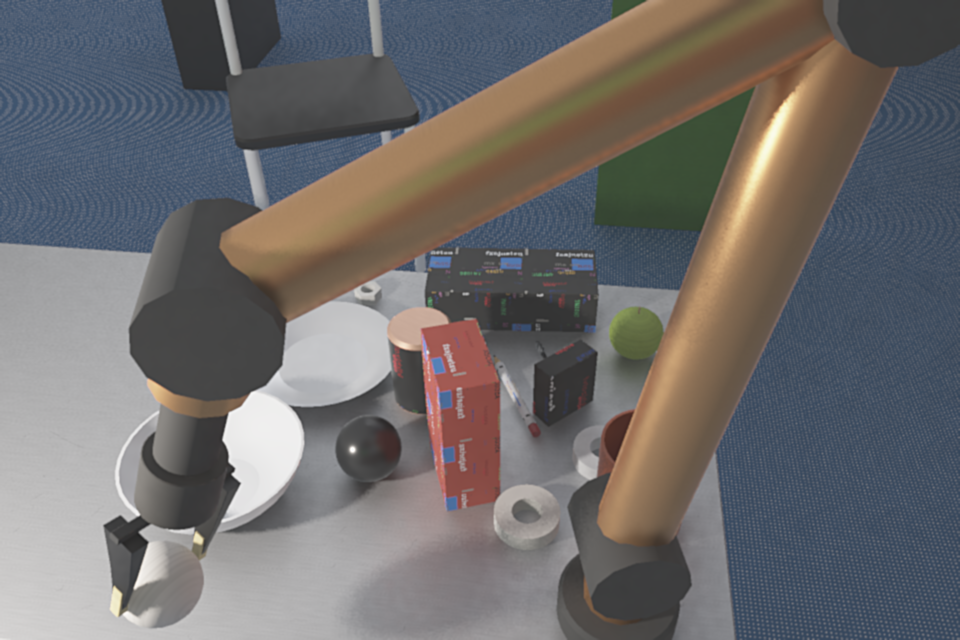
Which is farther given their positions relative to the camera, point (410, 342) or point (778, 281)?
point (410, 342)

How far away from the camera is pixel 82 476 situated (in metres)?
0.918

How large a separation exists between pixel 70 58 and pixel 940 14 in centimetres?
375.1

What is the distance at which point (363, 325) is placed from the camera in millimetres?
1090

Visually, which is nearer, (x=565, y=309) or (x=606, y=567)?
(x=606, y=567)

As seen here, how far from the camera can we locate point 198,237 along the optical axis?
0.475 m

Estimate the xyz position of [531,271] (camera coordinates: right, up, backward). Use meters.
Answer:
(0.068, 0.064, -1.091)

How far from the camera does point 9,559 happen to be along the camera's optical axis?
836mm

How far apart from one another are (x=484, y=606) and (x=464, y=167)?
1.643 ft

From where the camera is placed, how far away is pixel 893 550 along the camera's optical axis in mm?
1562

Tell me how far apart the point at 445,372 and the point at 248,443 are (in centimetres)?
29.1

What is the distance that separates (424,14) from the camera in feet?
12.471

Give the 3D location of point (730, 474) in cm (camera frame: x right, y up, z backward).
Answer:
(51.6, -31.8, -170.9)

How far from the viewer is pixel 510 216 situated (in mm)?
2476

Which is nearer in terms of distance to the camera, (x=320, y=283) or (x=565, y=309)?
(x=320, y=283)

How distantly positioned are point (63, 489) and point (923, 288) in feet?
6.807

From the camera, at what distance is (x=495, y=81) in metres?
3.222

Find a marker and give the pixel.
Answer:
(517, 398)
